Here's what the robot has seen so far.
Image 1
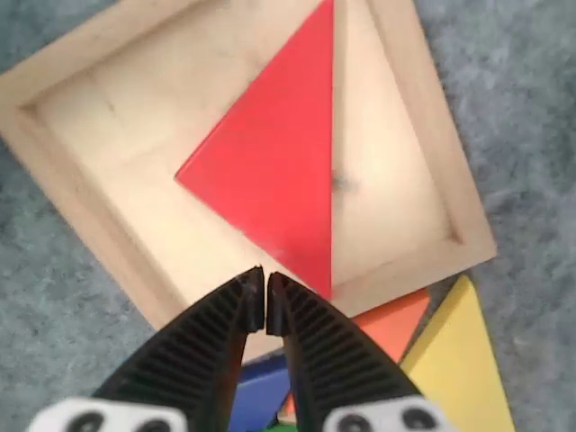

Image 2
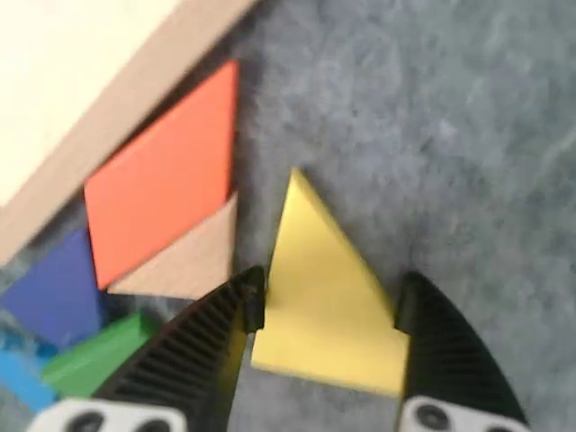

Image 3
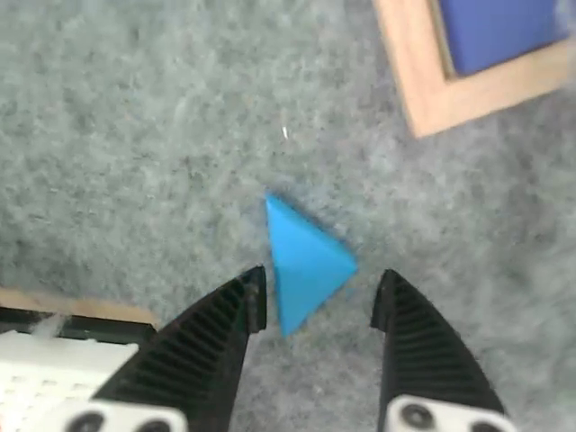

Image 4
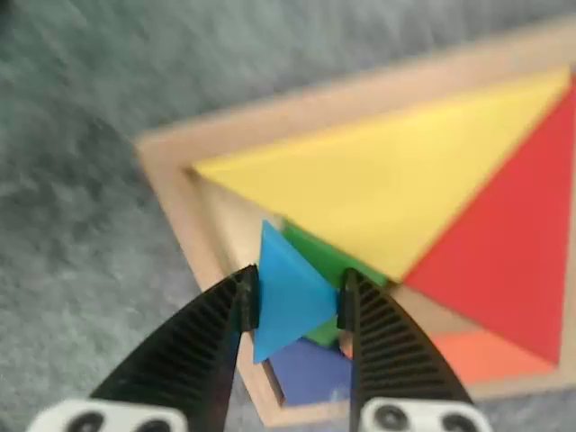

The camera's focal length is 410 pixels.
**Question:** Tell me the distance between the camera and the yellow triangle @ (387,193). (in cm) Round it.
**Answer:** about 11 cm

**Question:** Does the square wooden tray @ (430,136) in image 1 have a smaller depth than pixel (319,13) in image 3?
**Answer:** no

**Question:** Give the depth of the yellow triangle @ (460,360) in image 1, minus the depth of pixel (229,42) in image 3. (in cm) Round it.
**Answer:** 6 cm

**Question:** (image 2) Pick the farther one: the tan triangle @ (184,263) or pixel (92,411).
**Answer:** the tan triangle @ (184,263)

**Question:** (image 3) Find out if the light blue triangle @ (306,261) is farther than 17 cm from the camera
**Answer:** no

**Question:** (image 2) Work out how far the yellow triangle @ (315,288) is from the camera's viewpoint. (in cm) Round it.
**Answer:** about 11 cm

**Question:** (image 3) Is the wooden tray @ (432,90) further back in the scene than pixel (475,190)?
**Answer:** no

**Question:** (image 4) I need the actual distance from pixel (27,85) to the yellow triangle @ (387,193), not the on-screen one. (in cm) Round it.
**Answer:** about 10 cm

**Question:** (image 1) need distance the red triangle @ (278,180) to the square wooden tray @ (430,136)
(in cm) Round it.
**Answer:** about 5 cm

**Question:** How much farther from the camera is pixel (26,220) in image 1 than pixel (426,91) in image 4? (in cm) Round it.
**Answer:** 4 cm

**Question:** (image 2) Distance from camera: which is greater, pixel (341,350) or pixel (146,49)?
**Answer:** pixel (341,350)

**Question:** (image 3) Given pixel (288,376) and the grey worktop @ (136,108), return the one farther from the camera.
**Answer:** pixel (288,376)

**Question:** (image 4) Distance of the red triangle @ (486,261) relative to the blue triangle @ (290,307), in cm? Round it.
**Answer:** about 6 cm

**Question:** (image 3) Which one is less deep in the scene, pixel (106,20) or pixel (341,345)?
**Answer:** pixel (106,20)

